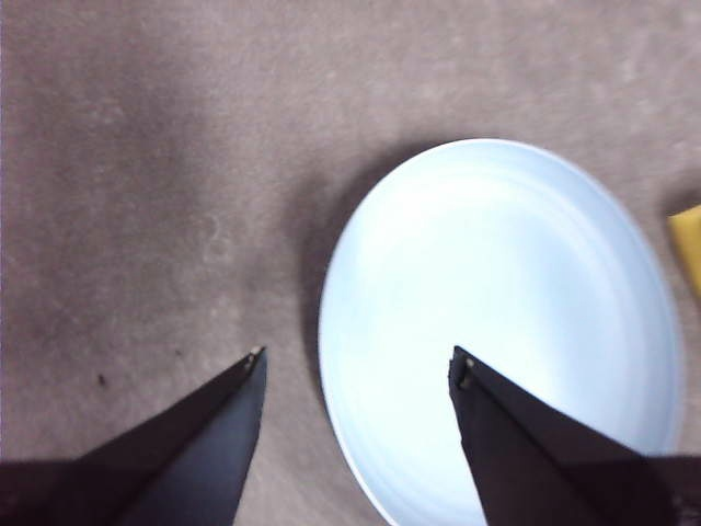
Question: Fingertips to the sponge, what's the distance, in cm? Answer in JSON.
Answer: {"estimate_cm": 26.8}

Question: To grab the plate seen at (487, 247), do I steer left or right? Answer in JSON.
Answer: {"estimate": "right"}

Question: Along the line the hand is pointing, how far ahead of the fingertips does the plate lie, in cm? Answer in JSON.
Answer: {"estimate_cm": 13.8}

